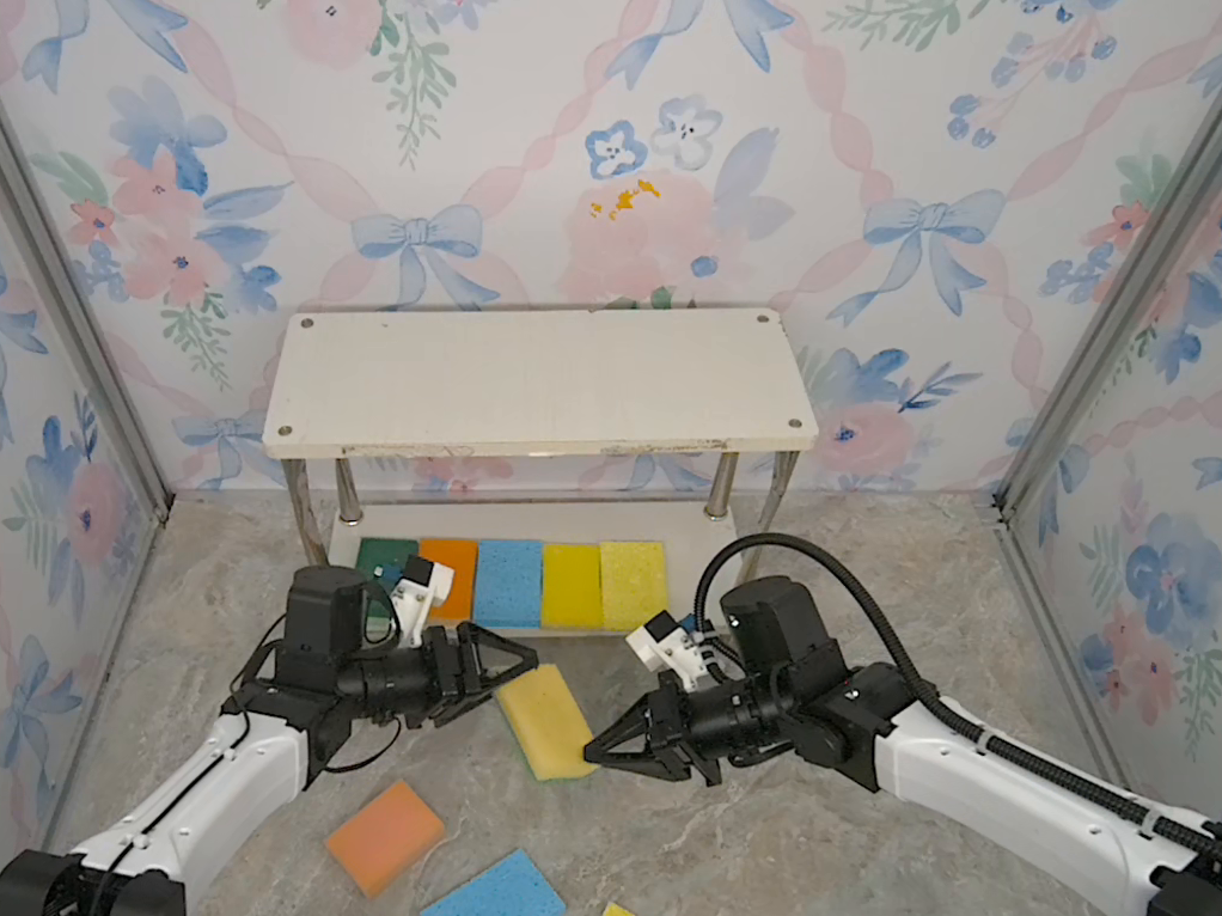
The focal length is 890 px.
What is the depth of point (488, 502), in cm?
123.2
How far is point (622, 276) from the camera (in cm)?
102.0
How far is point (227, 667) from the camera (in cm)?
105.7
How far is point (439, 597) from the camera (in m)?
0.80
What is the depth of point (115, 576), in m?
1.17
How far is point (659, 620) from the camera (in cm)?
79.7
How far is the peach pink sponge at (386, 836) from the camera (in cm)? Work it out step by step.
Physical size: about 10.3 cm
Edges: (349, 874), (424, 799)
Size in the image = sqrt((424 - 349)^2 + (874 - 799)^2) = 106 px
Distance from the camera = focal length * physical size / size in the image = 890 * 10.3 / 106 = 86.5 cm
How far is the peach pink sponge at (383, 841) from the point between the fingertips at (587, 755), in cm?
26.9
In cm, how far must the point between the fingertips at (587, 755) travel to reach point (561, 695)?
6.3
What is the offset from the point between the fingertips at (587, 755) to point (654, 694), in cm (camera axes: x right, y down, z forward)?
5.4, -5.6, -2.5
